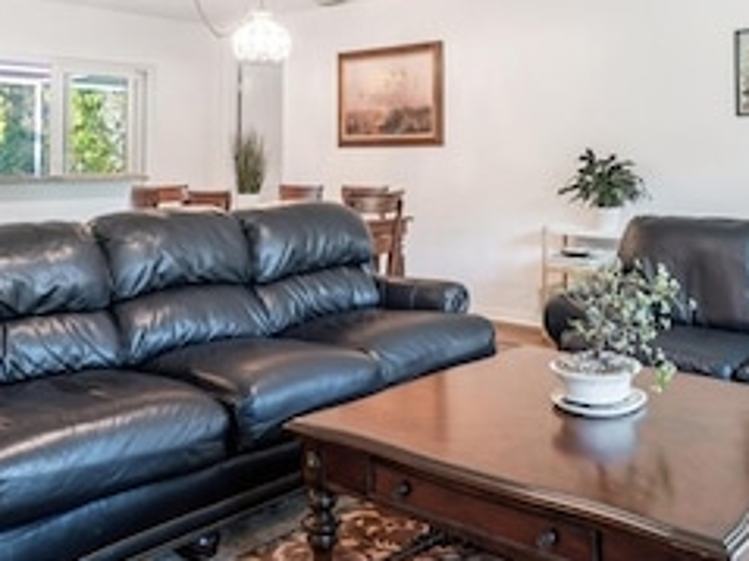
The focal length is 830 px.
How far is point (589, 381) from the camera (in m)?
2.098
